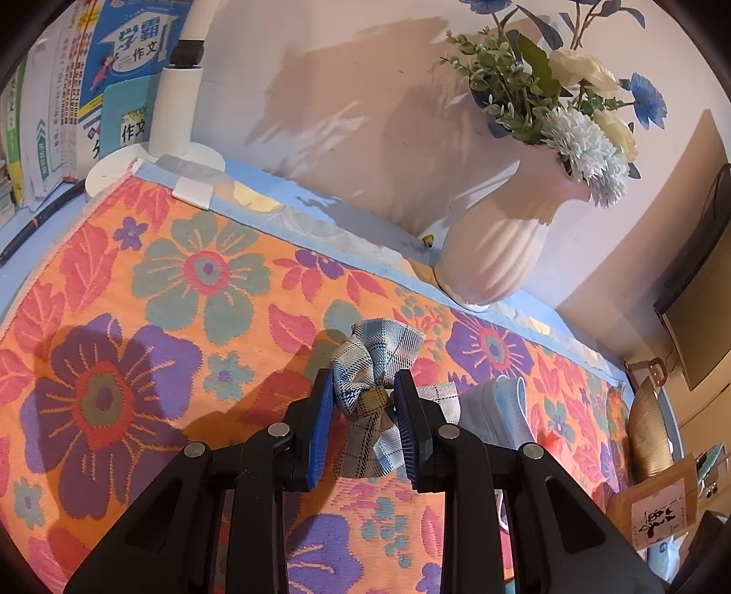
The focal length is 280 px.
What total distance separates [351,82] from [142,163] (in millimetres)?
218

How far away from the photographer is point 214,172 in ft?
0.725

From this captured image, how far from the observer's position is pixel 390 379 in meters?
0.121

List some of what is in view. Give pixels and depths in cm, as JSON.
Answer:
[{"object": "white lamp stand", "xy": [174, 114], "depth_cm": 18.6}, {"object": "white ribbed vase", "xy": [498, 247], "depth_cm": 21.7}, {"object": "blue plaid fabric bow", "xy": [384, 343], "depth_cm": 13.1}, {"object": "flowered tablecloth", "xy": [137, 320], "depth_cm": 11.9}]

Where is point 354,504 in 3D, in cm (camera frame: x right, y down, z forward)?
(-0.4, 9.7, 11.2)

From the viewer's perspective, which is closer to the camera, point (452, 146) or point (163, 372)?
point (163, 372)

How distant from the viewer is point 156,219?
0.524ft

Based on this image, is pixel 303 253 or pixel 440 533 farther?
pixel 303 253

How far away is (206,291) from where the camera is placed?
152 millimetres

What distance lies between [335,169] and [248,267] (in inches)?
7.27

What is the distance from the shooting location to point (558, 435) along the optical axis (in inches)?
7.67

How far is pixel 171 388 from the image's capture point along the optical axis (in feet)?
0.358

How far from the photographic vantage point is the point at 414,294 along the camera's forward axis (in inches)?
9.44

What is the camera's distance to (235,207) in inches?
8.26

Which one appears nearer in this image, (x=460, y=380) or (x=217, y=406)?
(x=217, y=406)

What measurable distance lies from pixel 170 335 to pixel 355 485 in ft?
0.406

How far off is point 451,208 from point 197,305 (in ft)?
0.965

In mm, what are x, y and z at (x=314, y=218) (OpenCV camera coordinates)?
(-46, -84, 261)
